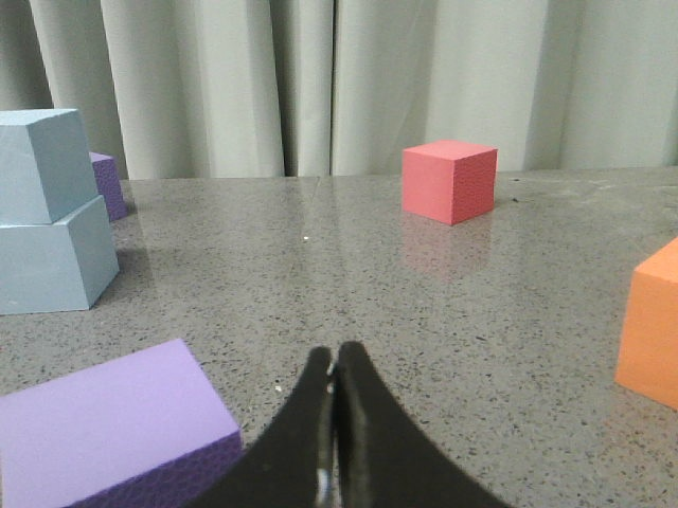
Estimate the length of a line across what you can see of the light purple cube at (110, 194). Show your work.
True size ≈ 6.3 cm
Opposite edges: (100, 154), (117, 219)
Apparent size = √((117 - 100)² + (219 - 154)²) = 67 px
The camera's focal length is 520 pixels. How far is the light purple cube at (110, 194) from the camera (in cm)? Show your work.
Distance = focal length · true size / apparent size = 520 · 6.3 / 67 = 48.9 cm
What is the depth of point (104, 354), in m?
0.300
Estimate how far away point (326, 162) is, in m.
0.634
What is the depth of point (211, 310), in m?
0.341
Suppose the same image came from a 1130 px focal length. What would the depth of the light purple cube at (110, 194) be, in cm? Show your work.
Distance = focal length · true size / apparent size = 1130 · 6.3 / 67 = 106.3 cm
